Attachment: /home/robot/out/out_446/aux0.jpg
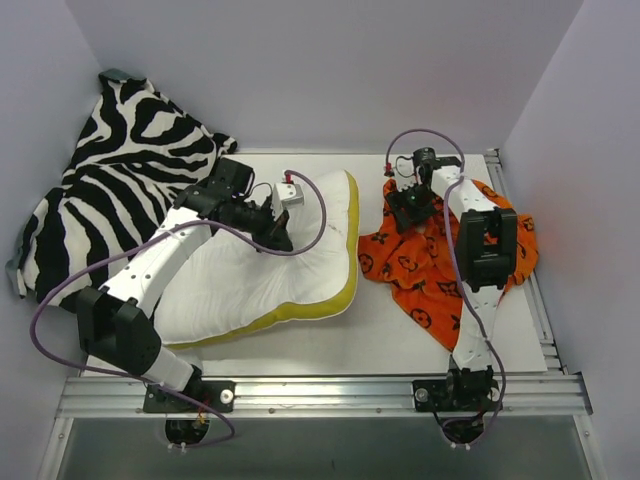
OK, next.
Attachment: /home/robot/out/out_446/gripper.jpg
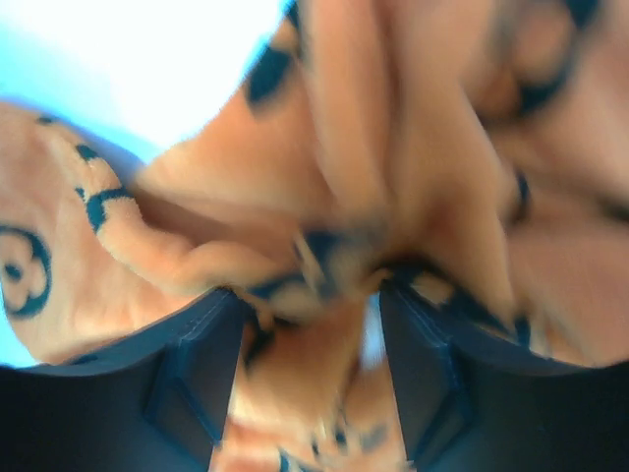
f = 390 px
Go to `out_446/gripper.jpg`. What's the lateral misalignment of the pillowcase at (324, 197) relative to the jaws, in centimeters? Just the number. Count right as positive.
0.7

